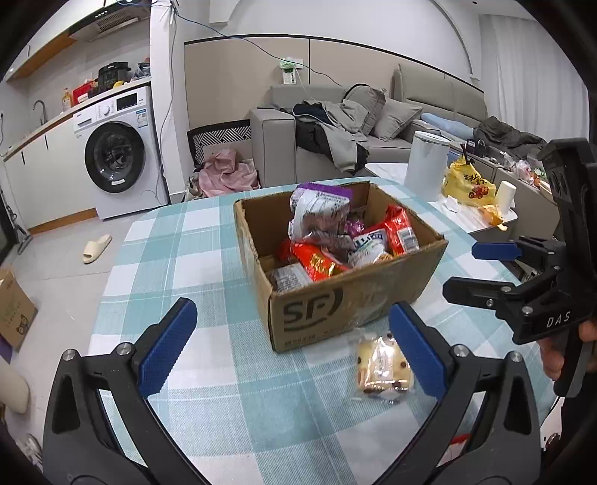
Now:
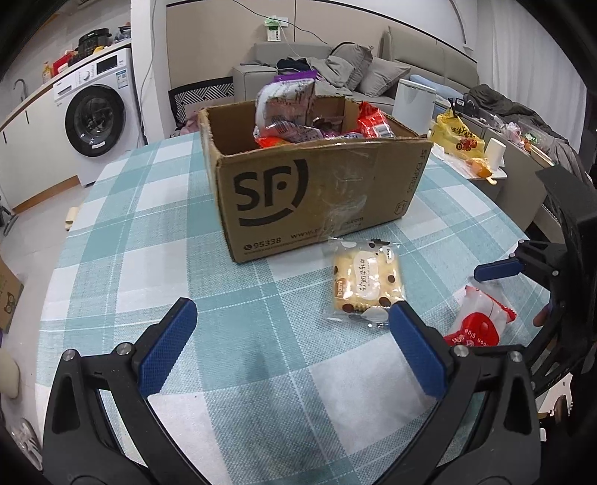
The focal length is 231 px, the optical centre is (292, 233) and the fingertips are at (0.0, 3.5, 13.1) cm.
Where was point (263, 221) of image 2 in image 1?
[302, 327]
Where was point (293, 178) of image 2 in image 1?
[331, 300]
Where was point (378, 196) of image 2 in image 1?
[397, 292]
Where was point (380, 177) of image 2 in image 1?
[400, 281]
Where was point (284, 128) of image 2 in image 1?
[318, 238]
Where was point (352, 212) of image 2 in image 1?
[374, 309]
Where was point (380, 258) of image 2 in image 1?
[395, 348]
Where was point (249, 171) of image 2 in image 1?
[296, 301]
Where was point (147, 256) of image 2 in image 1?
[192, 339]
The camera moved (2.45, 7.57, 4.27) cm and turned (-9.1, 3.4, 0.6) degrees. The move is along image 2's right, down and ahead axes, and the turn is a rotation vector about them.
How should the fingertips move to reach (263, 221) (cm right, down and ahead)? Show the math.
Match in image 1: (302, 327)
Lens distortion: too large to triangulate
Depth by eye ≈ 21.0 cm
Right of the camera = (x − centre x) × depth / focal length = (263 − 292) × 21.0 / 231 = -2.6 cm
Down from the camera = (y − centre y) × depth / focal length = (221 − 233) × 21.0 / 231 = -1.1 cm
Offset = (right, down, depth) − fingertips = (-2.6, -1.1, 21.0) − (0.0, 3.5, 13.1) = (-2.6, -4.6, 7.9) cm
Would closing now pinch that exact spot? no
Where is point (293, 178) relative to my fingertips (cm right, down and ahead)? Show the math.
Match in image 1: (331, 300)
Lens distortion: small
With the camera's turn undone = (331, 300) rotated by (9.1, -3.4, -0.6) degrees = (316, 261)
Disparity in y = 261 − 178 = 83 px
Pixels from centre = 261 − 233 = 28 px
Depth = (focal length × move down − pixels from centre × move ahead) / disparity = (231 × 7.57 − 28 × 4.27) / 83 = (1748.67 − 119.56) / 83 = 1629.11 / 83 = 19.6 cm
Right of the camera = (x − centre x) × depth / focal length = (293 − 292) × 19.6 / 231 = 0.1 cm
Down from the camera = (y − centre y) × depth / focal length = (178 − 233) × 19.6 / 231 = -4.7 cm
Offset = (right, down, depth) − fingertips = (0.1, -4.7, 19.6) − (0.0, 3.5, 13.1) = (0.1, -8.2, 6.5) cm
Would closing now pinch that exact spot? no
